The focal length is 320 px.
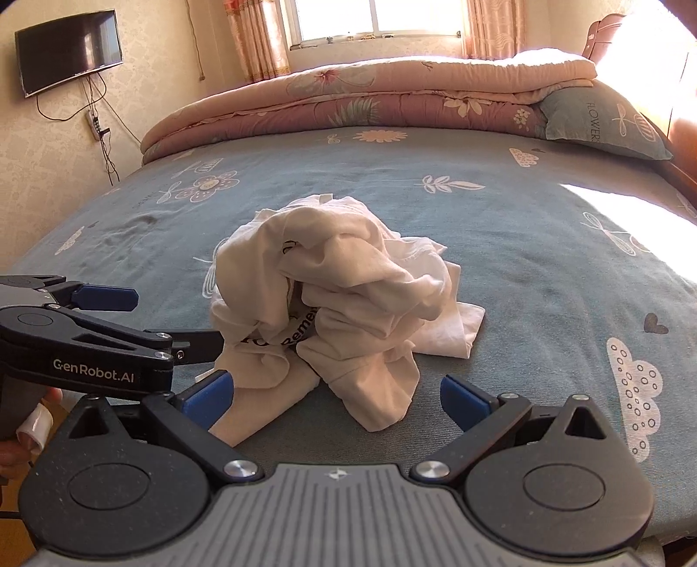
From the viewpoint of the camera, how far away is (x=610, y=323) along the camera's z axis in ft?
0.833

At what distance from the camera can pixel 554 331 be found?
26.6cm

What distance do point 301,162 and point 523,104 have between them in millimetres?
713

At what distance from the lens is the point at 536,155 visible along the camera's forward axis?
620 mm

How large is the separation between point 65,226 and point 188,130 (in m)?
0.654

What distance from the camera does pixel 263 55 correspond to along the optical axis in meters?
1.969

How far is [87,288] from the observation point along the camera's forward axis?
0.615ft

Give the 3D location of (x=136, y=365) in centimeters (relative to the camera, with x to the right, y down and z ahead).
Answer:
(-8.2, 2.7, 11.3)

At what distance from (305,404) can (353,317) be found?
0.287 ft

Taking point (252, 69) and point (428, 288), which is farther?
point (252, 69)

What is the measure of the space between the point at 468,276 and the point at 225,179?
623 millimetres

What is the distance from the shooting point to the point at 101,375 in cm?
10.2

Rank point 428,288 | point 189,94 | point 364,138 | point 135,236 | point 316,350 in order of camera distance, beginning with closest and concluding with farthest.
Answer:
point 428,288 < point 316,350 < point 135,236 < point 364,138 < point 189,94

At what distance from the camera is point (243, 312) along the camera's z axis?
0.753ft

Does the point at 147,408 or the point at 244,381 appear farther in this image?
the point at 244,381

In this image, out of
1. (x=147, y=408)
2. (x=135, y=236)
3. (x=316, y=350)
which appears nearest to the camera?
(x=147, y=408)

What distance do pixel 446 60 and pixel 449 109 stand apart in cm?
17.4

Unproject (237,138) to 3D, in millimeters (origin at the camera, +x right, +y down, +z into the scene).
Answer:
(-378, -616, 1093)

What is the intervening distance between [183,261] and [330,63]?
7.963 feet

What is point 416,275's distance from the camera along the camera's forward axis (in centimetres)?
25.3

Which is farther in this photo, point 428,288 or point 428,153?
point 428,153

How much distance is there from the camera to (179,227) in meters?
0.553

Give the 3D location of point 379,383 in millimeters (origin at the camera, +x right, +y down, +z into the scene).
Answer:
(32, 62, 236)
